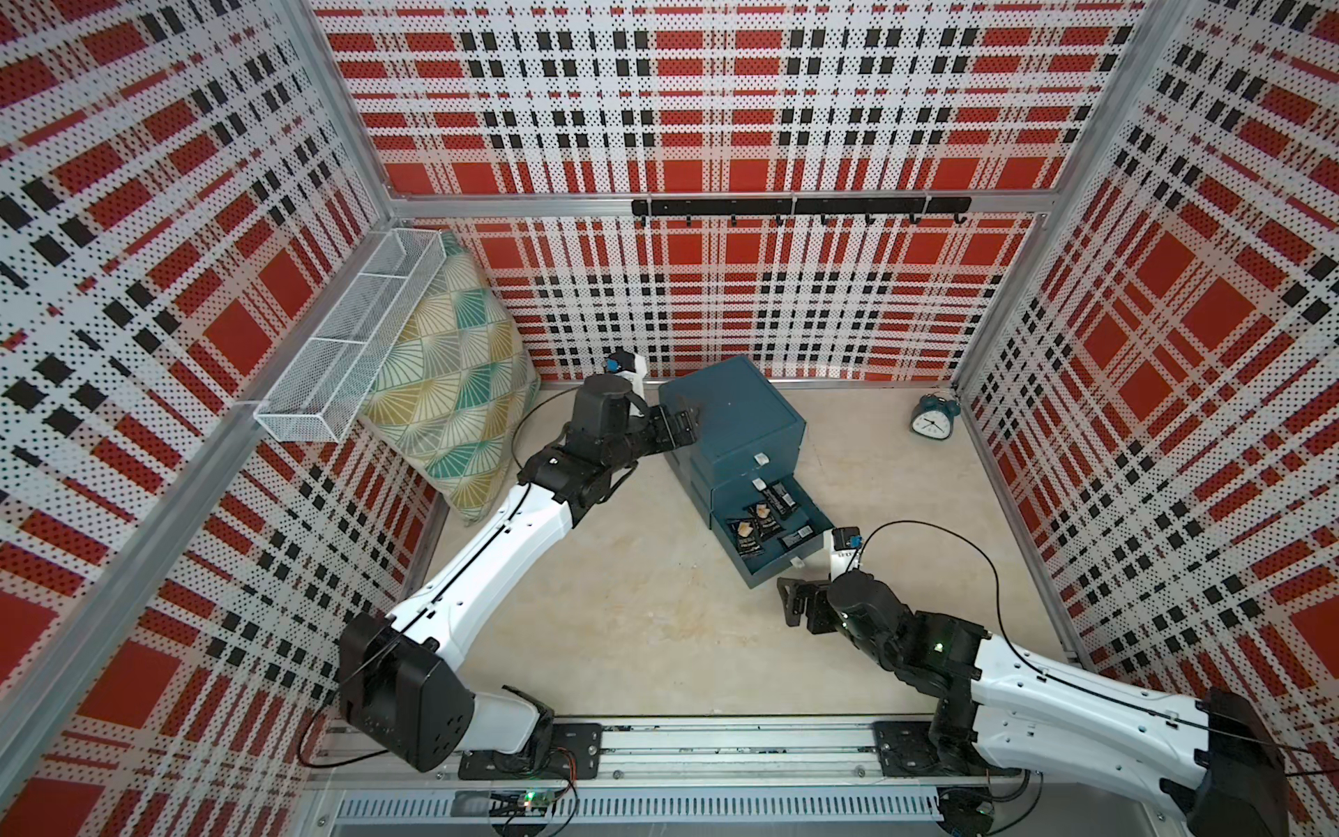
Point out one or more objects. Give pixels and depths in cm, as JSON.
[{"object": "black hook rail", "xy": [870, 207], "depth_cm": 90.3}]
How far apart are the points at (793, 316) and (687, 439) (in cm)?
59.8
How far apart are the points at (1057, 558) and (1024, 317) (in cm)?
48.5
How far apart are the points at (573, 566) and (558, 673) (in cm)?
17.7
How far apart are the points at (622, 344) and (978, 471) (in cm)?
83.8
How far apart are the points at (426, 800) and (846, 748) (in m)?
0.605
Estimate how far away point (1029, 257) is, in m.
0.988
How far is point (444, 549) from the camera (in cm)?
96.6
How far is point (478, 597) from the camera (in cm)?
44.7
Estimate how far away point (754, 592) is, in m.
0.931
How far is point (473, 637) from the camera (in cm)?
45.7
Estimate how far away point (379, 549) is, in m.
0.904
